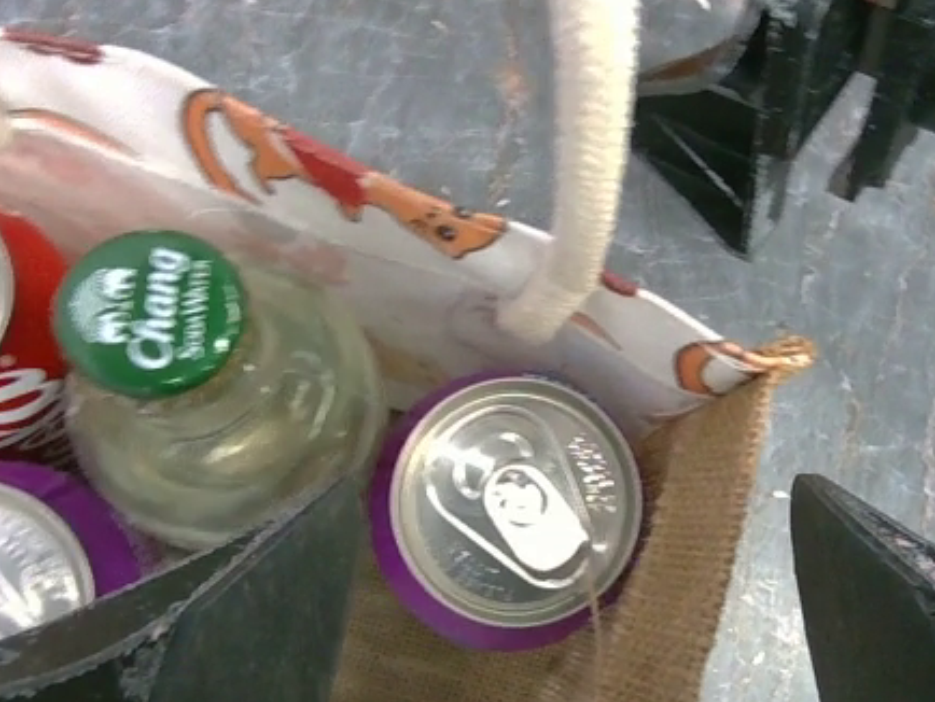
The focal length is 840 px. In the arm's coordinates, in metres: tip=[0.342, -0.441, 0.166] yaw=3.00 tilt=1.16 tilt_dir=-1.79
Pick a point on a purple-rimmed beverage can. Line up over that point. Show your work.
Purple-rimmed beverage can: pixel (511, 507)
Spot straight below the gripper: (544, 515)
Offset right in the picture ≈ -0.007 m
Offset up in the picture ≈ 0.002 m
Picture right, in the arm's axes = (cos(yaw), sin(yaw)) = (cos(3.00), sin(3.00)) = (-0.990, 0.141)
Picture up, in the arm's axes = (-sin(yaw), cos(yaw)) = (-0.141, -0.990)
Move = offset right * picture right + offset up * picture up = -0.007 * (-0.990, 0.141) + 0.002 * (-0.141, -0.990) = (0.007, -0.003) m
New position = tip + move = (0.342, -0.441) + (0.007, -0.003) = (0.349, -0.444) m
Length of the move = sqrt(0.007^2 + (-0.003)^2) = 0.008 m
Lined up to begin with (within 0.02 m)? 0.008 < 0.02, so yes
